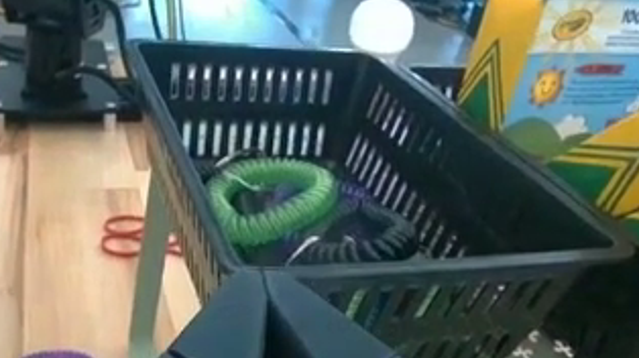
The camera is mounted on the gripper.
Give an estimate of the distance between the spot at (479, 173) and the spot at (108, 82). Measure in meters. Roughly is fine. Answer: About 0.51 m
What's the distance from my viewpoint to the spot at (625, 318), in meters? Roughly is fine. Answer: About 0.20 m
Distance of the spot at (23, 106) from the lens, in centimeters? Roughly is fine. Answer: About 60 cm
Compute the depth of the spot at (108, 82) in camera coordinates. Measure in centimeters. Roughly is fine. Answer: About 65 cm
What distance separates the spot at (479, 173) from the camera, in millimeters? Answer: About 232 mm
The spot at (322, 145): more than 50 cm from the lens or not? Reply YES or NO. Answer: NO
